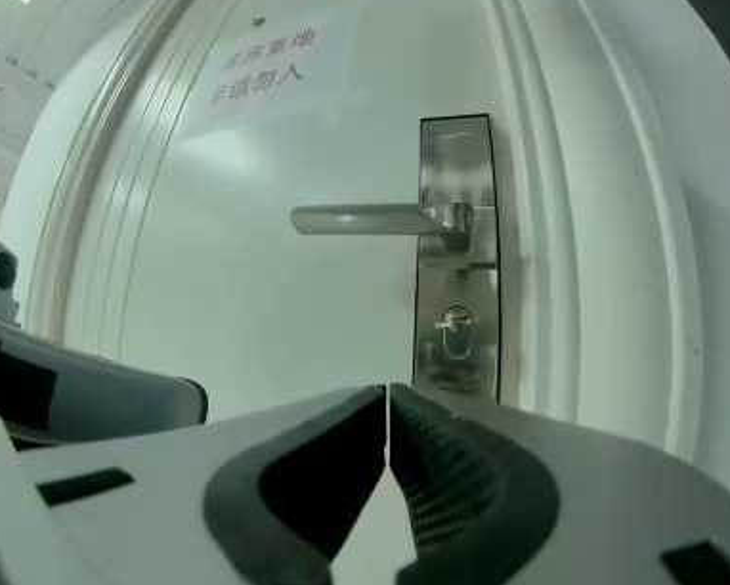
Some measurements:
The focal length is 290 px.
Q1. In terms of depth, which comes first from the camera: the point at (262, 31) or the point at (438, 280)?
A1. the point at (438, 280)

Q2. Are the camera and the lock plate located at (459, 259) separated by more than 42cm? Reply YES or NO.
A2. NO

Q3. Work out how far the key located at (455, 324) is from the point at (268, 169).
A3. 26.9cm

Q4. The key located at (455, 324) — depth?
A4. 21.7cm

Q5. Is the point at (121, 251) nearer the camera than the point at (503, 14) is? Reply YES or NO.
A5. NO

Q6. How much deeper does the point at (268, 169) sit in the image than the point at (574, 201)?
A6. 14.4cm

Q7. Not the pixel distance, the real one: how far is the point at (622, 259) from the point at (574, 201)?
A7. 5.3cm

